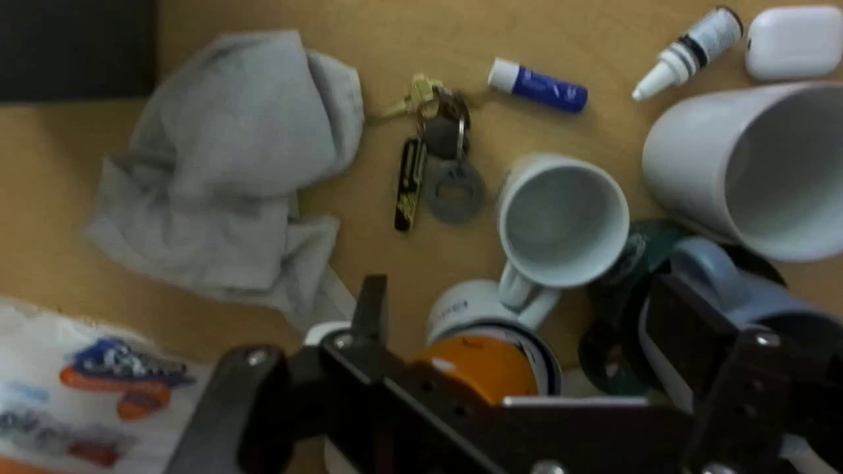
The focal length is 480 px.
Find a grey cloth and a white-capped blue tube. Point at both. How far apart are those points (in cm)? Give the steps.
Grey cloth: at (250, 129), depth ≈ 30.1 cm
White-capped blue tube: at (514, 79), depth ≈ 33.4 cm
Difference in the image plane ≈ 17.5 cm
Depth difference = 33.4 - 30.1 = 3.3 cm
Straight-line distance = √(difference in the image plane² + depth difference²) = √(17.5² + 3.3²) = 17.8 cm
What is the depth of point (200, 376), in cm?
38.9
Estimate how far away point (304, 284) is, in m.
0.358
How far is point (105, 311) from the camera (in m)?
0.411
